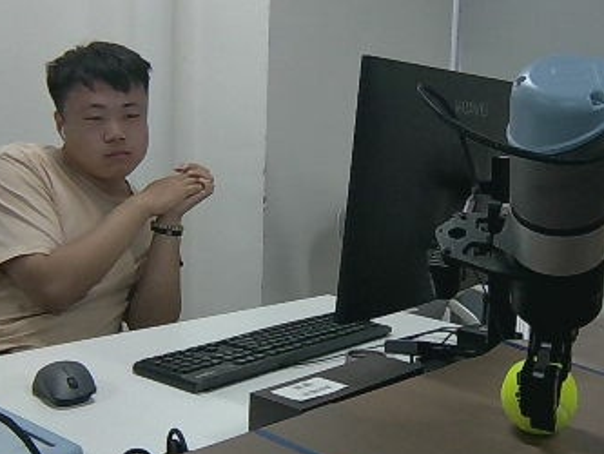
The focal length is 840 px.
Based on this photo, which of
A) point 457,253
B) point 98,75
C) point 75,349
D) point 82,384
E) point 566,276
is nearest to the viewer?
point 566,276

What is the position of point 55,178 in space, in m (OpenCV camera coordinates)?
(-0.451, -0.089, 1.603)

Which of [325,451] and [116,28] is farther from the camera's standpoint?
[116,28]

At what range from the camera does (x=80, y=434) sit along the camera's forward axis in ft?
3.30

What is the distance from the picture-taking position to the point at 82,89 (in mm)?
1557

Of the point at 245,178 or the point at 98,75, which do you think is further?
the point at 245,178

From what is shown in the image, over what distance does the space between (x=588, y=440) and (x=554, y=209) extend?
0.906 ft

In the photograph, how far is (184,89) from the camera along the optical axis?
8.303 feet

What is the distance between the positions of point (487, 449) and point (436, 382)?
0.575 feet

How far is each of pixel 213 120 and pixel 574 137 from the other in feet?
6.62

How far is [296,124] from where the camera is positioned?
2.42 meters

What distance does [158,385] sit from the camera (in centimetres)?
118.4

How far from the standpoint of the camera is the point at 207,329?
1488 mm

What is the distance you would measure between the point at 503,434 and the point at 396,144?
0.40 meters

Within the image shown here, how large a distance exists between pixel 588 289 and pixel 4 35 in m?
2.20

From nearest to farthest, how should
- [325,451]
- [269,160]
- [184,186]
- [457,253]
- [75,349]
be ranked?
[457,253] < [325,451] < [75,349] < [184,186] < [269,160]

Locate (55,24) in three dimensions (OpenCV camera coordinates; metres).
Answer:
(-0.719, -0.594, 2.549)

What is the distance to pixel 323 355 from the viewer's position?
1327 millimetres

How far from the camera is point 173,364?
1223 millimetres

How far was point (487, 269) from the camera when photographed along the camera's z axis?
0.63 meters

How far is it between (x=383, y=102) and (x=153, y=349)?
60.3cm

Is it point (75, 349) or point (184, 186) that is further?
point (184, 186)

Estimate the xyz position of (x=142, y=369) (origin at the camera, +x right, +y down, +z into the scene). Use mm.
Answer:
(-225, 202, 1226)
